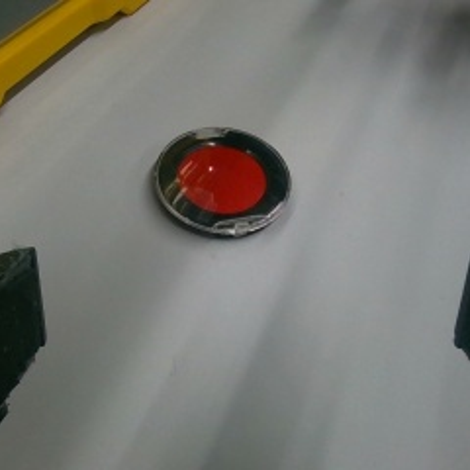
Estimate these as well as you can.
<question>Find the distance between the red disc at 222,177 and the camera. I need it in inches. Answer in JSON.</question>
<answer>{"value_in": 7.8}</answer>
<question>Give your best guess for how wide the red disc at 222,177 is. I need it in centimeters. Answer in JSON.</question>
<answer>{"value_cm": 4.0}</answer>
